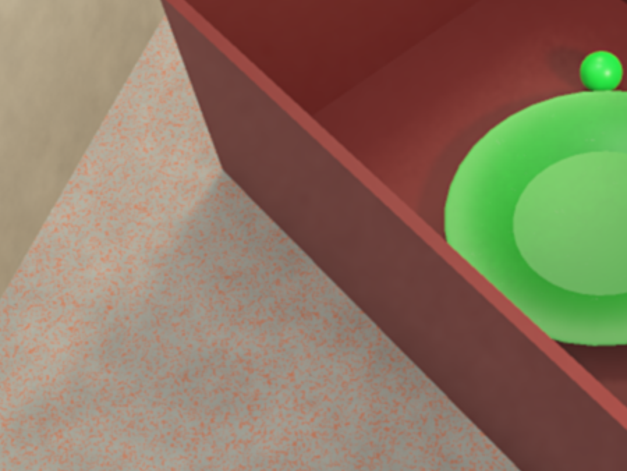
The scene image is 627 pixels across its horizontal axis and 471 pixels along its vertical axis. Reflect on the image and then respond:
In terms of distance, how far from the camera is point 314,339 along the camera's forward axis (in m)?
0.931

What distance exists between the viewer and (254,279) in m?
0.966

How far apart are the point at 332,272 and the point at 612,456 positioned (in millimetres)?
280

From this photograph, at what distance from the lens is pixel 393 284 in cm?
84.3

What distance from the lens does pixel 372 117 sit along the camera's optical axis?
102.4 cm

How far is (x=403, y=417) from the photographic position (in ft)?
2.913

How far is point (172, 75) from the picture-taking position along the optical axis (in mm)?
1086

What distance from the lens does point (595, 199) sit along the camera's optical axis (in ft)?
3.102

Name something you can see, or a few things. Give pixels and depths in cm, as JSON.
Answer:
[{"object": "ball", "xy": [601, 71], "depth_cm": 98.0}, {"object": "plate", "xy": [608, 215], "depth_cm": 93.7}]

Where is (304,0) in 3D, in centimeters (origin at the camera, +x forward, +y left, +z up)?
(96.0, 0.6, 14.9)

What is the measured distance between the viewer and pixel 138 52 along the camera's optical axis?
1.762 m

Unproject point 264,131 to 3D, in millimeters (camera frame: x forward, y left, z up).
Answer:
(878, 29, 60)

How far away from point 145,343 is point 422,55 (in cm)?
28.2
